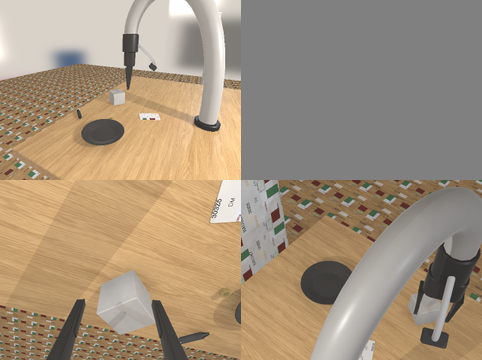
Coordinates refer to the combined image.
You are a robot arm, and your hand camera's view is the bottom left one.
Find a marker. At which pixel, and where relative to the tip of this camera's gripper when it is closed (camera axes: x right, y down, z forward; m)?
(193,337), offset (0.169, 0.122, 0.174)

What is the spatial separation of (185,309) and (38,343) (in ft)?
7.49

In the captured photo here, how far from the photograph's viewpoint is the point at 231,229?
183 mm

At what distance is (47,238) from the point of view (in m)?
0.19

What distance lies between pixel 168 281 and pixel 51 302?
0.22 metres

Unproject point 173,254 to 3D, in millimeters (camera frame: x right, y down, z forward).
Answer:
(79, -23, 204)

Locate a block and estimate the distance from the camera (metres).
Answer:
(125, 303), 0.175 metres

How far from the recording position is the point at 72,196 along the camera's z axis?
16.0cm

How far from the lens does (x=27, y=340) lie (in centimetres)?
187.4

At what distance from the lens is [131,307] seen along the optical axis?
0.18 meters

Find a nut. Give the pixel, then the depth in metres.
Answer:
(225, 294), 0.246 metres

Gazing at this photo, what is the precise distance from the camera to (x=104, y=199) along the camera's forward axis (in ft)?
0.53

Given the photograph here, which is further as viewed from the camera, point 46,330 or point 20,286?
point 46,330

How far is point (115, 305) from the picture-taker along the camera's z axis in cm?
17.9

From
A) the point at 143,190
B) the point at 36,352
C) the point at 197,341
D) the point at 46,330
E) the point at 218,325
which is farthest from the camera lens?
the point at 36,352

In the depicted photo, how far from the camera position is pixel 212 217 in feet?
0.57

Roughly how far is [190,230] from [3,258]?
0.27 meters

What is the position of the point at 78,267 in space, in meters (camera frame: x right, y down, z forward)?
(-0.066, -0.004, 0.217)

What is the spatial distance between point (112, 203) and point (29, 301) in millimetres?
238

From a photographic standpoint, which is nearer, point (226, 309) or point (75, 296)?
point (75, 296)
